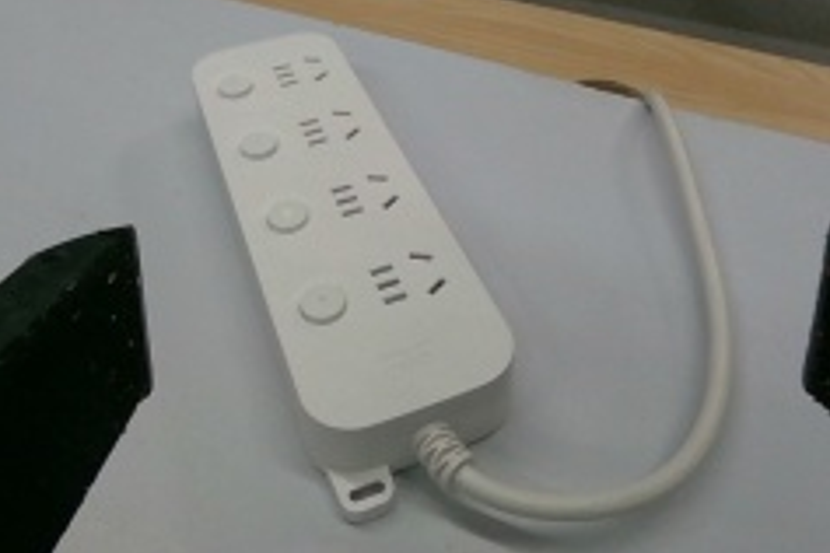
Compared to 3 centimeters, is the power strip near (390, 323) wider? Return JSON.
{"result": true}
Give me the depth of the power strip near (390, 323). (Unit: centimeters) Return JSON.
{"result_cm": 23.3}
